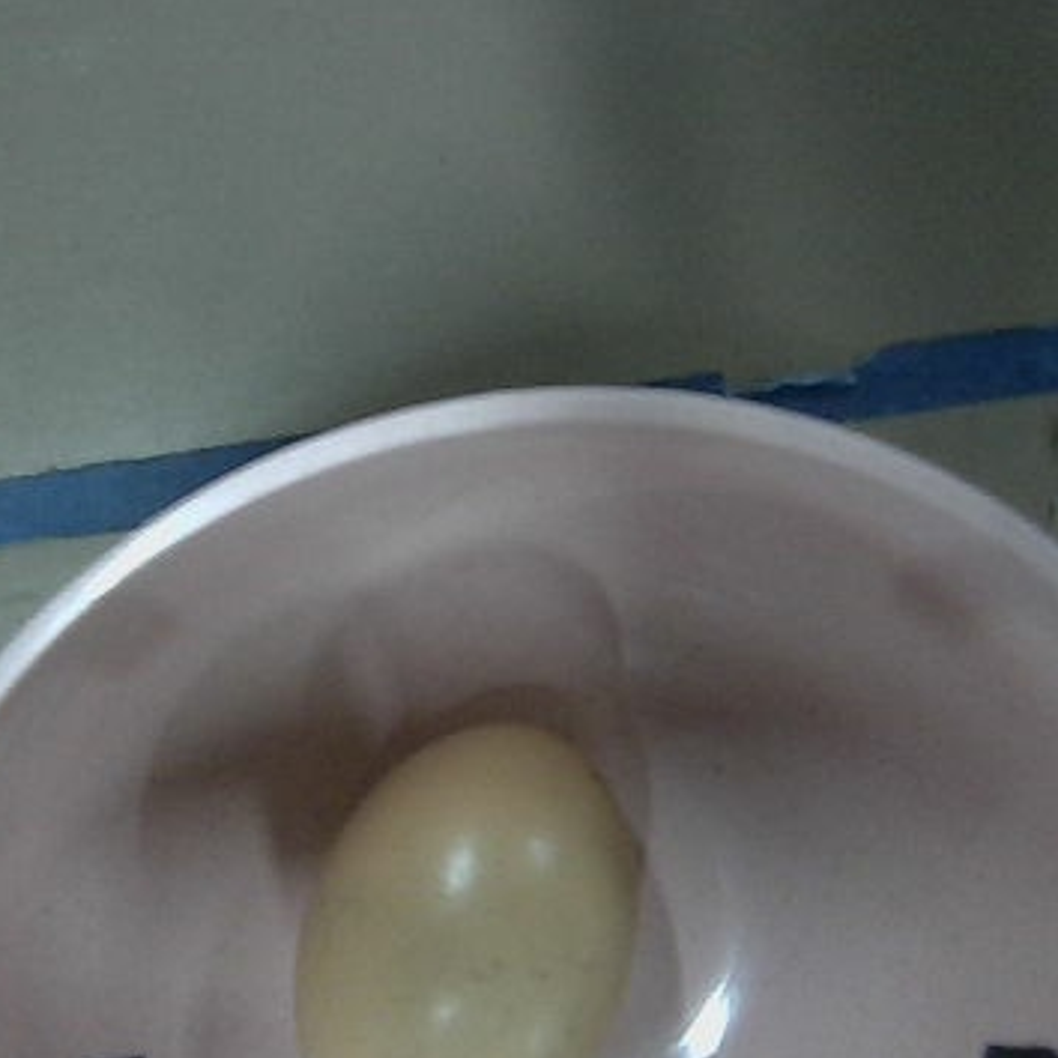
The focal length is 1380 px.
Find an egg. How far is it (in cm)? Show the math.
Position in the image: (470, 927)
Opposite edges: (317, 893), (619, 999)
Apparent span = √((619 - 317)² + (999 - 893)²) = 320 px
Physical span ≈ 4.2 cm
Depth = focal length × physical span / apparent span = 1380 × 4.2 / 320 = 18.1 cm
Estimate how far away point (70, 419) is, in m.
0.20
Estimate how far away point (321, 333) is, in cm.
19.5
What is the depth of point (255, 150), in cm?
19.1
